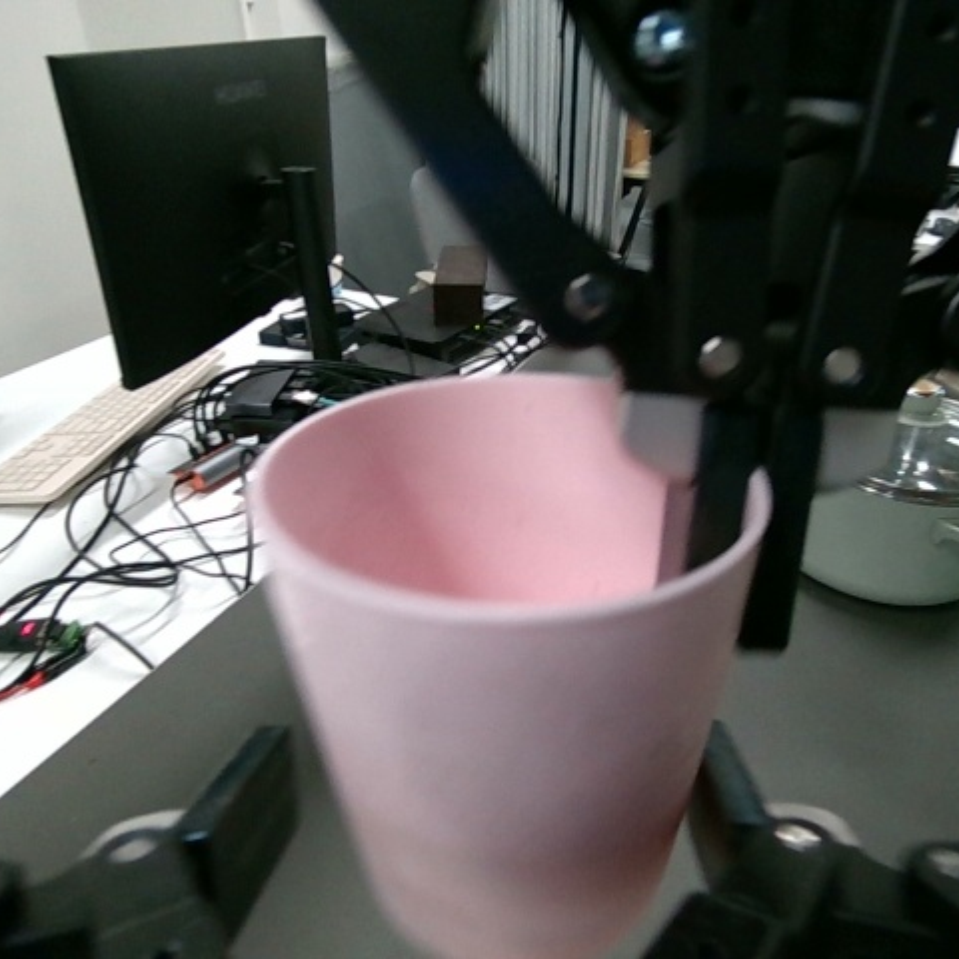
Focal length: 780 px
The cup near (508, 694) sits 87 mm from the gripper's fingertips.
